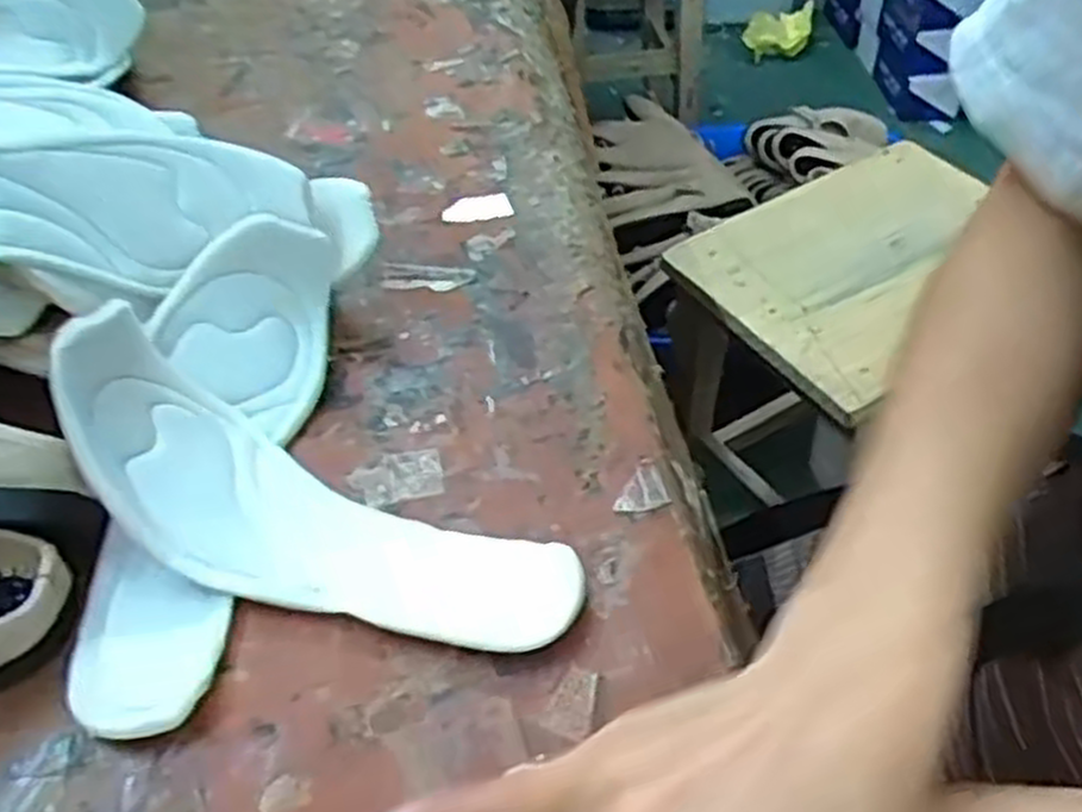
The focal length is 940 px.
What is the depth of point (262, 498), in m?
0.324
